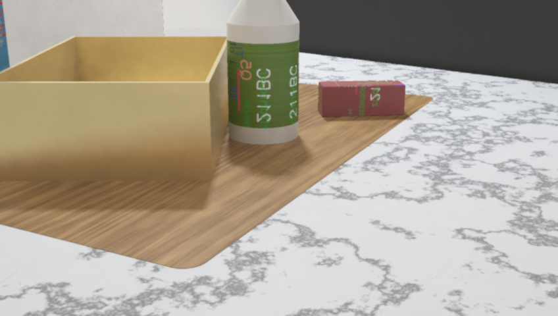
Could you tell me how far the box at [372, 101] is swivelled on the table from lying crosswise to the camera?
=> 6°
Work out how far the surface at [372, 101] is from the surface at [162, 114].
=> 27.7 centimetres
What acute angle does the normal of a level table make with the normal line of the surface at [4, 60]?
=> 90°
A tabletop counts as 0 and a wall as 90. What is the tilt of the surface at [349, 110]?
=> 90°
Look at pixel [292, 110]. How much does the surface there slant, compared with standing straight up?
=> 0°
